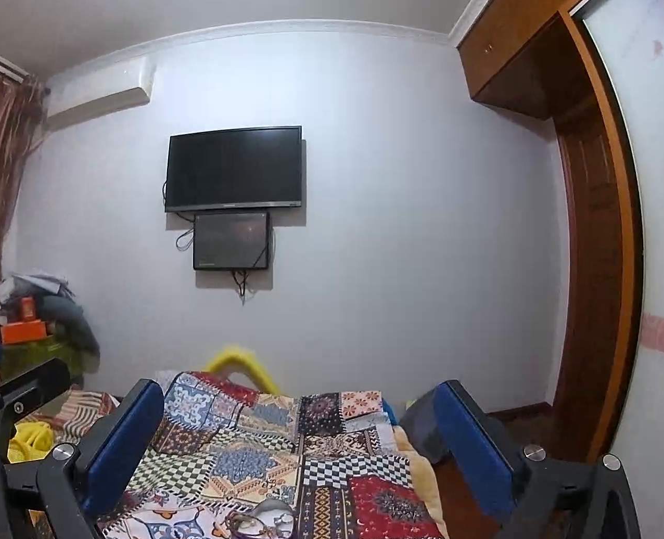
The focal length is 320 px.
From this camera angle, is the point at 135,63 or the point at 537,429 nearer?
the point at 135,63

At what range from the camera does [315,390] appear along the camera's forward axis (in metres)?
1.644

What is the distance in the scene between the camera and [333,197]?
1647mm

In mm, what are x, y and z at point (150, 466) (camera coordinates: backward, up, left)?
(-499, -411, 372)

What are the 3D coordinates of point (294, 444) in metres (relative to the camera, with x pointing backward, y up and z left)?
(-0.755, -0.458, 0.091)

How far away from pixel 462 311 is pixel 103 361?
2.149m

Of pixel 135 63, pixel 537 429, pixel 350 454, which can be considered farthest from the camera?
pixel 537 429

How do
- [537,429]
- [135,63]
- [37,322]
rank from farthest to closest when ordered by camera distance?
[537,429], [135,63], [37,322]

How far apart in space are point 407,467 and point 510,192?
1.718 meters

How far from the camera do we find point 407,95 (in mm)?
1683

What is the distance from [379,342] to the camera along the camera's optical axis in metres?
1.669

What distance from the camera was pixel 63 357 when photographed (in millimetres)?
1305

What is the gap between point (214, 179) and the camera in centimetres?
152.8

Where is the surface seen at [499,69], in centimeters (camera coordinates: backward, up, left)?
(-132.9, 109.0, -93.8)

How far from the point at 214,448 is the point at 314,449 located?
267 millimetres

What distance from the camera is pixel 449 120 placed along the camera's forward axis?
5.588 feet

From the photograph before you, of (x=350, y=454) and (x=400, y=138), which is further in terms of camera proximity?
(x=400, y=138)

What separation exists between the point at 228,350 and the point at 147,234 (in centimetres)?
79.4

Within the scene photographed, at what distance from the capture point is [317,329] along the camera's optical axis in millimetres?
1643

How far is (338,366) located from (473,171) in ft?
4.451

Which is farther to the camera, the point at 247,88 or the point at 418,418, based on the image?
the point at 247,88

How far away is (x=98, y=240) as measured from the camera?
1539 millimetres

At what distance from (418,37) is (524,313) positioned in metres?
1.902
